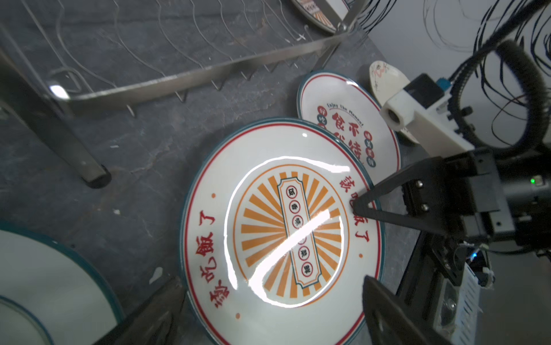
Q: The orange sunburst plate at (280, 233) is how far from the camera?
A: 7.1 inches
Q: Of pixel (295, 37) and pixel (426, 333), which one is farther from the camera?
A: pixel (295, 37)
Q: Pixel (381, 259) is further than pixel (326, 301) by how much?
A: 1.1 inches
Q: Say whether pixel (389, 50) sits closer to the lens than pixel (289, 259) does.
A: no
